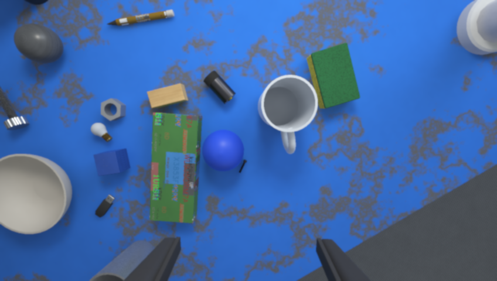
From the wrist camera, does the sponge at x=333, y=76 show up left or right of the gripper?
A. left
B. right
B
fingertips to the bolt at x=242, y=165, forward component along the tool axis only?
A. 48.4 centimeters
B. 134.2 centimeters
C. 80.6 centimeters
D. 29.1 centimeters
D
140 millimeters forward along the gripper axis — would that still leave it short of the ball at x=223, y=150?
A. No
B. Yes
B
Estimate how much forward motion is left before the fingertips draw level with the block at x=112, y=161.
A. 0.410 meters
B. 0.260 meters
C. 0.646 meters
B
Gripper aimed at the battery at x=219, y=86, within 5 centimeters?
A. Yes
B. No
B
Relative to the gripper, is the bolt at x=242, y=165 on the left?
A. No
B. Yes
B
